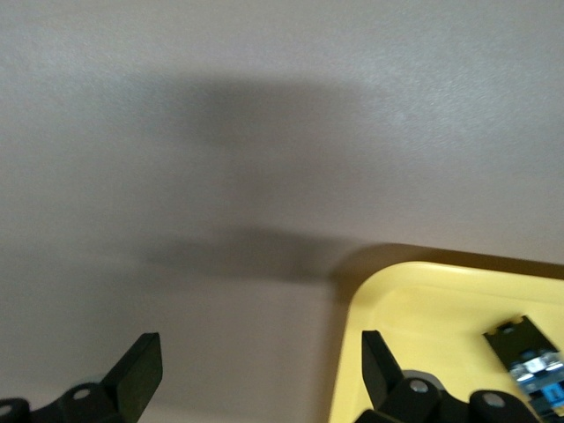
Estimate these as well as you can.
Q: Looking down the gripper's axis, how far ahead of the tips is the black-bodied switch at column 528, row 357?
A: about 2.2 centimetres
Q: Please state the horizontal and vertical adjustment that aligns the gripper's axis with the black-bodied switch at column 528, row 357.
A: right 14.8 centimetres, then down 2.4 centimetres
